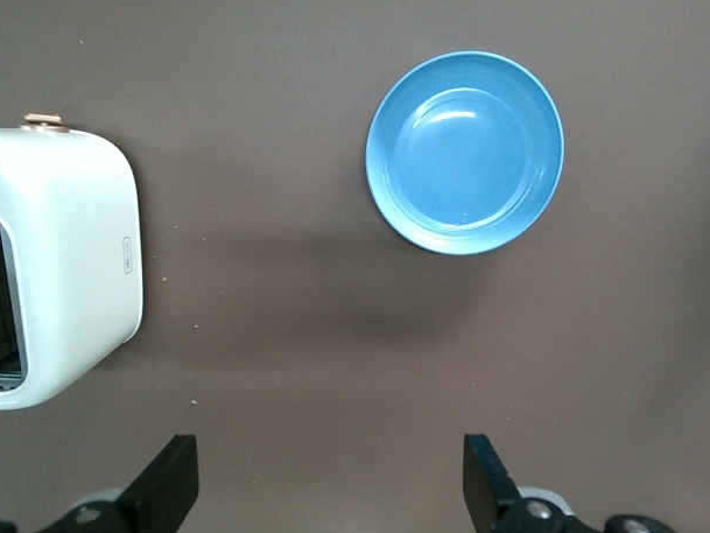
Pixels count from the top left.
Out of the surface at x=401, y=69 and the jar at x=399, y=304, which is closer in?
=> I don't see a jar.
Given the surface at x=413, y=250 and the toaster at x=65, y=269, return the one closer to the camera.
=> the toaster at x=65, y=269
